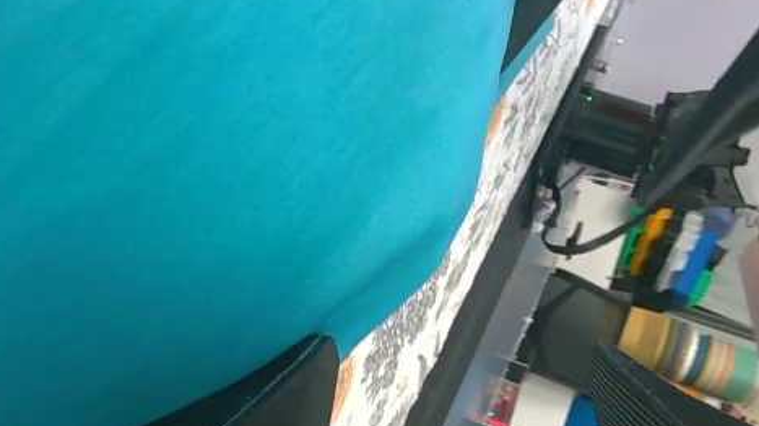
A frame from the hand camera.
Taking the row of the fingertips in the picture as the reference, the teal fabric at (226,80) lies above it.
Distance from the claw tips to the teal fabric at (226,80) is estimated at 8.2 cm.
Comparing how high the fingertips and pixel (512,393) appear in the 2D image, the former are higher.
